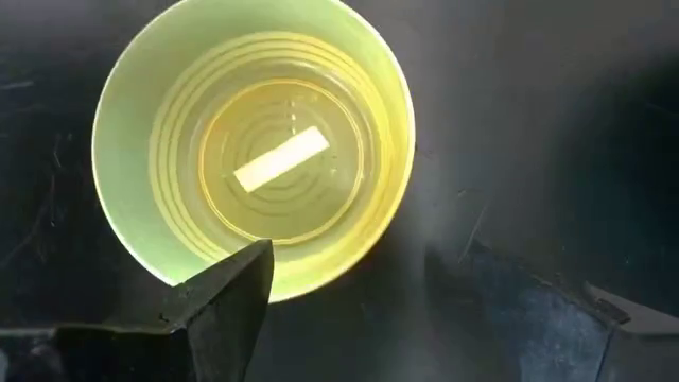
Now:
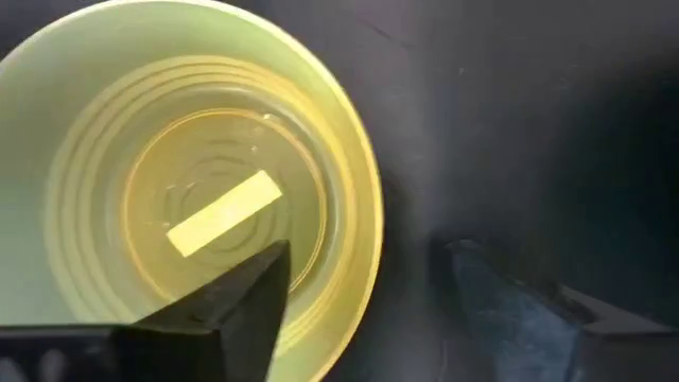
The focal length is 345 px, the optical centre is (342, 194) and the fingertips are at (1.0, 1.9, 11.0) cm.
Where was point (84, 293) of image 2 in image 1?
[169, 205]
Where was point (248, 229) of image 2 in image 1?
[300, 173]
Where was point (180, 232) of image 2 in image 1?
[245, 171]
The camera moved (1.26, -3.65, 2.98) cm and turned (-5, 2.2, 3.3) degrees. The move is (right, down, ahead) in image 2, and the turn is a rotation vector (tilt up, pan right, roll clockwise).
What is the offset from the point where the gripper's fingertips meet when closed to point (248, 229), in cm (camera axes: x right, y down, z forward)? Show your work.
In image 1: (300, 173)
Lens distortion: small
Corrected for the turn = (300, 173) rotated by (5, -2.2, -3.3) degrees = (284, 145)
Parallax in y = 145 - 229 = -84 px
Pixels from centre = 145 - 194 = -49 px
Depth = (focal length × move down - pixels from centre × move ahead) / parallax = (345 × (-3.65) - (-49) × 2.98) / (-84) = (-1259.25 - (-146.02)) / (-84) = -1113.23 / (-84) = 13.3 cm
Right of the camera = (x - centre x) × depth / focal length = (248 - 342) × 13.3 / 345 = -3.6 cm
Down from the camera = (y - centre y) × depth / focal length = (229 - 194) × 13.3 / 345 = 1.3 cm
From the fingertips = (right, down, depth) - fingertips = (-3.6, 1.3, 13.3) - (1.0, 1.9, 11.0) = (-4.6, -0.6, 2.3) cm
Between the fingers? no
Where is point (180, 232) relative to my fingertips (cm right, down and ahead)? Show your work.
In image 1: (245, 171)
Lens distortion: small
Corrected for the turn = (245, 171) rotated by (5, -2.2, -3.3) degrees = (228, 146)
Parallax in y = 146 - 232 = -86 px
Pixels from centre = 146 - 194 = -48 px
Depth = (focal length × move down - pixels from centre × move ahead) / parallax = (345 × (-3.65) - (-48) × 2.98) / (-86) = (-1259.25 - (-143.04)) / (-86) = -1116.21 / (-86) = 13.0 cm
Right of the camera = (x - centre x) × depth / focal length = (180 - 342) × 13.0 / 345 = -6.1 cm
Down from the camera = (y - centre y) × depth / focal length = (232 - 194) × 13.0 / 345 = 1.4 cm
From the fingertips = (right, down, depth) - fingertips = (-6.1, 1.4, 13.0) - (1.0, 1.9, 11.0) = (-7.1, -0.5, 2.0) cm
Between the fingers? no
